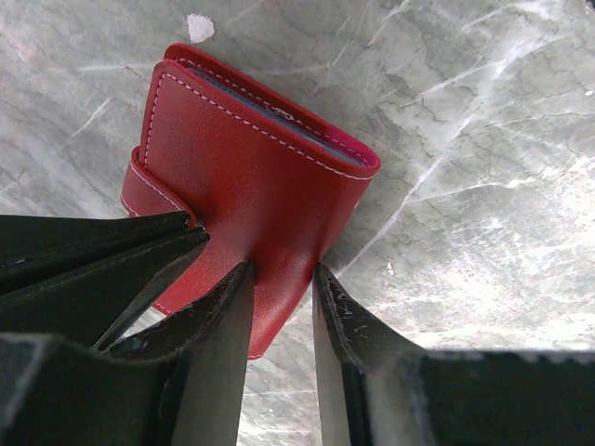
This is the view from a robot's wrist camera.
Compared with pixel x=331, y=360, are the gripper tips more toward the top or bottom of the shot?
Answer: top
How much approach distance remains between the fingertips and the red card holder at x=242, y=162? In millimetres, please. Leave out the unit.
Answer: 14
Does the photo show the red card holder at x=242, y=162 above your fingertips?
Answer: yes
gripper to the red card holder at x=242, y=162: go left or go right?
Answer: left
